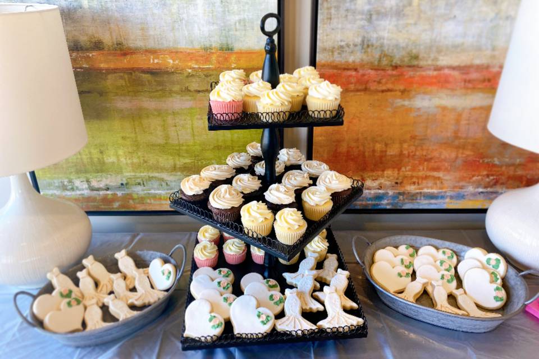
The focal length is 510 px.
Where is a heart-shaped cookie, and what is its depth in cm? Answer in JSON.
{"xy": [483, 289], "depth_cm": 106.5}
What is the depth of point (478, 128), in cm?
124.3
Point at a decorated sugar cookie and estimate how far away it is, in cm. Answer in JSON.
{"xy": [293, 314], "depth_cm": 97.5}
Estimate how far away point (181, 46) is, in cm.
113.7
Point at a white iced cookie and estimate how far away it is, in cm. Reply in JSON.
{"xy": [337, 312], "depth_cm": 98.0}
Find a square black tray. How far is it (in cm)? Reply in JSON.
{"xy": [267, 240], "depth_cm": 95.1}
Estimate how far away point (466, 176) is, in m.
1.30
